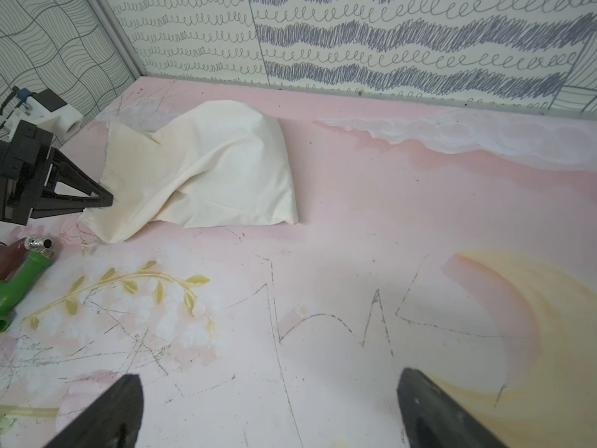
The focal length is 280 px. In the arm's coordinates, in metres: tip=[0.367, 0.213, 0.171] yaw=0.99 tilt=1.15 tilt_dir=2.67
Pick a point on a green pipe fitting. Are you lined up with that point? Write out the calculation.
Green pipe fitting: at (4, 292)
Spot straight below the gripper: (315, 434)
Error right in the picture ≈ -0.378 m
Error up in the picture ≈ 0.139 m
Picture right, in the arm's axes = (cos(yaw), sin(yaw)) = (cos(0.99), sin(0.99)) = (0.549, 0.836)
Picture up, in the arm's axes = (-sin(yaw), cos(yaw)) = (-0.836, 0.549)
Move = error right × picture right + error up × picture up = -0.378 × (0.549, 0.836) + 0.139 × (-0.836, 0.549) = (-0.324, -0.240) m
Goal = tip + move = (0.367, 0.213) + (-0.324, -0.240) = (0.043, -0.027) m
Length of the move = √((-0.324)² + (-0.240)²) = 0.403 m
Lined up (within 0.02 m)? 0.403 ≥ 0.02, so no
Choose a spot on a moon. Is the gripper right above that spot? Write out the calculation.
Moon: at (577, 417)
Spot straight below the gripper: (315, 434)
Error right in the picture ≈ 0.172 m
Error up in the picture ≈ 0.008 m
Picture right, in the arm's axes = (cos(yaw), sin(yaw)) = (cos(0.99), sin(0.99)) = (0.549, 0.836)
Picture up, in the arm's axes = (-sin(yaw), cos(yaw)) = (-0.836, 0.549)
Move = error right × picture right + error up × picture up = 0.172 × (0.549, 0.836) + 0.008 × (-0.836, 0.549) = (0.088, 0.148) m
Goal = tip + move = (0.367, 0.213) + (0.088, 0.148) = (0.455, 0.361) m
Length of the move = √(0.088² + 0.148²) = 0.172 m
Lined up (within 0.02 m)? 0.172 ≥ 0.02, so no
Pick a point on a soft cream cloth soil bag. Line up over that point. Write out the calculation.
Soft cream cloth soil bag: at (203, 173)
Spot straight below the gripper: (315, 434)
Error right in the picture ≈ -0.109 m
Error up in the picture ≈ 0.244 m
Picture right, in the arm's axes = (cos(yaw), sin(yaw)) = (cos(0.99), sin(0.99)) = (0.549, 0.836)
Picture up, in the arm's axes = (-sin(yaw), cos(yaw)) = (-0.836, 0.549)
Move = error right × picture right + error up × picture up = -0.109 × (0.549, 0.836) + 0.244 × (-0.836, 0.549) = (-0.264, 0.043) m
Goal = tip + move = (0.367, 0.213) + (-0.264, 0.043) = (0.103, 0.256) m
Length of the move = √((-0.264)² + 0.043²) = 0.267 m
Lined up before the move (within 0.02 m)? 0.267 ≥ 0.02, so no
